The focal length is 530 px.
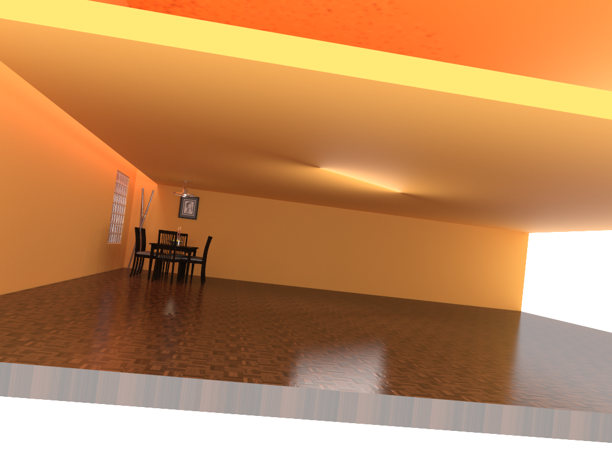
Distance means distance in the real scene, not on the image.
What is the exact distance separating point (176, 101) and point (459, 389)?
2.79 m

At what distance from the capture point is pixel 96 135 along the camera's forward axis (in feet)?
18.9

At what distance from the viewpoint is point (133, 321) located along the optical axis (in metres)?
4.28

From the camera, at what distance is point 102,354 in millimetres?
3045

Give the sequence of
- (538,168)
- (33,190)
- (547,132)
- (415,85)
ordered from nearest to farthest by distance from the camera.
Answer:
(415,85) < (547,132) < (538,168) < (33,190)

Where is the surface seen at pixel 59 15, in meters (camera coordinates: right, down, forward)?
(-1.26, -1.10, 2.72)

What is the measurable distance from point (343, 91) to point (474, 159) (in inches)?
78.2

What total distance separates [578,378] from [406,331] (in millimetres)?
1878

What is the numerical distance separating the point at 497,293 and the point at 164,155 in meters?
7.99

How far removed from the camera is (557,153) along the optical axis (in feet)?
13.5

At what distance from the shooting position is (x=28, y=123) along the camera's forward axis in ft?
16.5

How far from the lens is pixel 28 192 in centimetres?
523

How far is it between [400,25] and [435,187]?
9.00 ft

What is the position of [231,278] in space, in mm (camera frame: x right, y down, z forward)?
(-1502, 996, 10701)

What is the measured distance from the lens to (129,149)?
21.3ft

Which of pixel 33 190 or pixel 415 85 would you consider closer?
pixel 415 85

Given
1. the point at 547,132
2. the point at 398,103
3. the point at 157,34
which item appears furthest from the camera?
the point at 547,132

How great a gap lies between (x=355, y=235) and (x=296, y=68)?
327 inches

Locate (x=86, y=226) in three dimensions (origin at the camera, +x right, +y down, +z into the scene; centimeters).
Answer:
(-307, -5, 741)

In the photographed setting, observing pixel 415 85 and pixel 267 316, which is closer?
pixel 415 85

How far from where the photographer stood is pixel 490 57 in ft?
28.0

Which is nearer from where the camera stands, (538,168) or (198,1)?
(538,168)

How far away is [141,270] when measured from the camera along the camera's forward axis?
9323mm
